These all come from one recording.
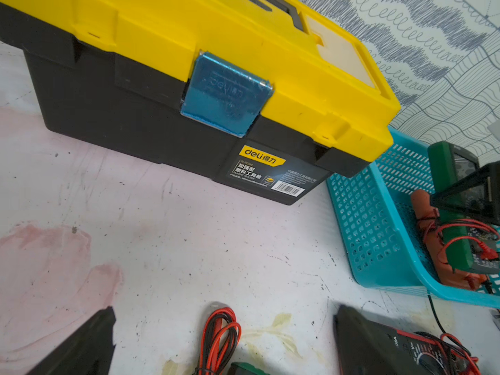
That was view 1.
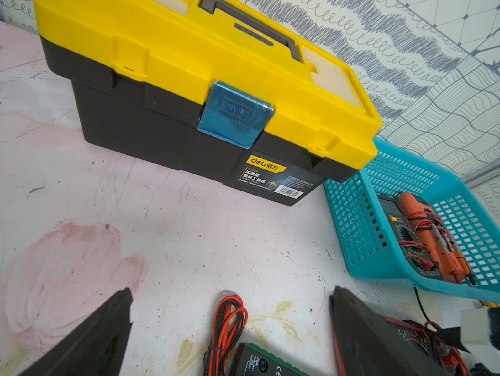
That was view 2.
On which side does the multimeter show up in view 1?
right
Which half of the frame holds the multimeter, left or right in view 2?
right
